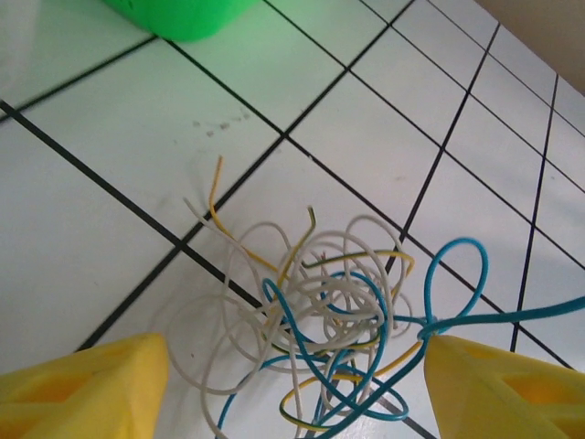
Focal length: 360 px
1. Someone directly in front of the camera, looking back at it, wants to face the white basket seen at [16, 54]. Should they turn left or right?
Right.
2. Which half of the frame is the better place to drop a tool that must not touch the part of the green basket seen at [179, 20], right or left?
Right.
